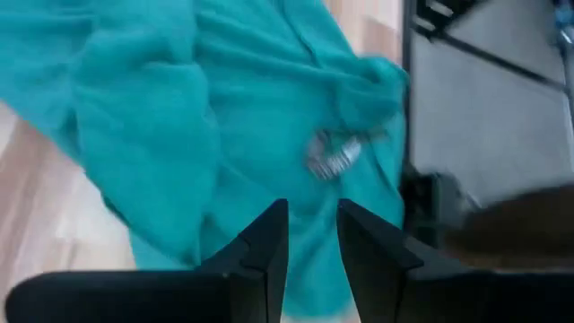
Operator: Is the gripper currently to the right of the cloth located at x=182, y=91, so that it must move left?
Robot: Yes
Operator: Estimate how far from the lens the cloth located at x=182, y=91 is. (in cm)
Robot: 23.4
